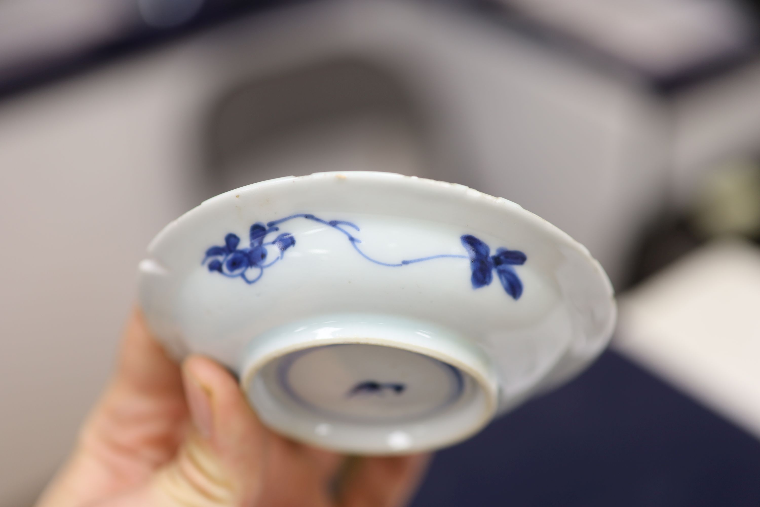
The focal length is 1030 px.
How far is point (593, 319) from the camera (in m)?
0.260
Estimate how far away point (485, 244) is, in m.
0.236
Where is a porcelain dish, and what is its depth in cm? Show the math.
Position in the image: (375, 305)
Edge pixels: (139, 286), (610, 324)
Apparent size = √((610 − 139)² + (324 − 286)²) = 473 px
Actual size ≈ 11.3 cm
Depth = focal length × actual size / apparent size = 1030 × 11.3 / 473 = 24.6 cm
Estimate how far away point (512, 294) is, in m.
0.243
